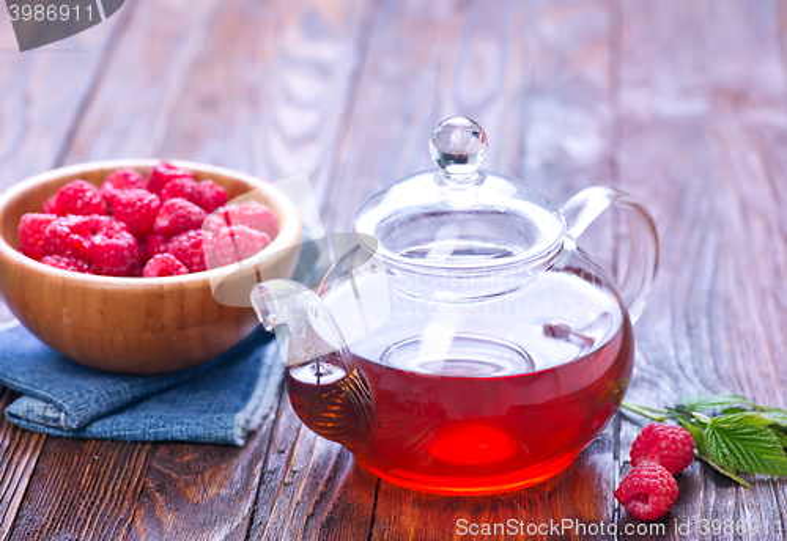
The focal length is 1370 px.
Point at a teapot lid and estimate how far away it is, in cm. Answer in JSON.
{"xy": [460, 213], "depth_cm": 53.1}
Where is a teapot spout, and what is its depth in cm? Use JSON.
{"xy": [317, 364], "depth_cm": 51.5}
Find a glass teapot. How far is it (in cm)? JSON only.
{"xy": [463, 327], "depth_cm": 52.7}
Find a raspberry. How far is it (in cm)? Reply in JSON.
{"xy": [244, 217], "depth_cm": 60.7}
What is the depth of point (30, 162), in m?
0.804
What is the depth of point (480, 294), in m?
0.519
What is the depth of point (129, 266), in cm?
58.4
